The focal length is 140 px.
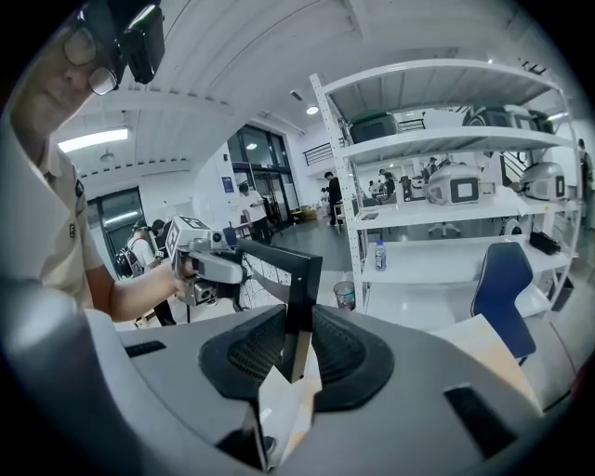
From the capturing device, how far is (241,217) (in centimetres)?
350.0

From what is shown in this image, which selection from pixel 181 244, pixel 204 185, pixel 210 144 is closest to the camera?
pixel 181 244

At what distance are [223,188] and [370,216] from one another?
11.372 feet

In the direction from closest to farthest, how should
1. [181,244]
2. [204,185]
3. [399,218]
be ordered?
[181,244] → [399,218] → [204,185]

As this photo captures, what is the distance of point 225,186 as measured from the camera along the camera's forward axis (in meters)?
3.172

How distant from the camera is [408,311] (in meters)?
0.878

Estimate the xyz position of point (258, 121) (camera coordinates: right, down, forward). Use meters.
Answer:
(-1.275, -3.685, 3.636)

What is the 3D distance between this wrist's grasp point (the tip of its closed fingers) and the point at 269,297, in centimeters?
3.6

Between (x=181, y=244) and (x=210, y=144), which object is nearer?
(x=181, y=244)

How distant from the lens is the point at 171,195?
2215mm

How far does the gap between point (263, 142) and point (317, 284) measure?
5.607 metres

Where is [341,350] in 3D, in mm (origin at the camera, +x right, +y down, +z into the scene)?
(25, 67, 68)

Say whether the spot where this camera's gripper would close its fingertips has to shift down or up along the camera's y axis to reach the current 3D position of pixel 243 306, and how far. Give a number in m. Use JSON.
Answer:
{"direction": "down", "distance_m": 0.042}

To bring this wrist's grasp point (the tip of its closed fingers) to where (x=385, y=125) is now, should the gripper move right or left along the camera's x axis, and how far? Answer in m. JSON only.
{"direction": "right", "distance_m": 0.471}

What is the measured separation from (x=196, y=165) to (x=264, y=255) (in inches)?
137.59

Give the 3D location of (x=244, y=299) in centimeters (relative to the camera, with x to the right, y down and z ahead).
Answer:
(-7.3, 8.4, 17.0)

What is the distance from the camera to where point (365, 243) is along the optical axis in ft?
4.188

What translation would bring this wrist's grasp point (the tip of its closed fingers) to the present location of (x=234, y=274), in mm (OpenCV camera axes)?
(-72, -7, 53)

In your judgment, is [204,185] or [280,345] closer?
[280,345]

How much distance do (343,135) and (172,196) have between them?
3.206 metres

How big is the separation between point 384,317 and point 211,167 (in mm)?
4110

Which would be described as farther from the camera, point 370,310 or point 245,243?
point 370,310

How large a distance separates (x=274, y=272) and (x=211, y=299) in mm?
180

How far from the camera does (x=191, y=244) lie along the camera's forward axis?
0.638 feet

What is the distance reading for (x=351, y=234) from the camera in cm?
78.2

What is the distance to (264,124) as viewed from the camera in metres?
3.818

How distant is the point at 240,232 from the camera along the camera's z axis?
3361mm
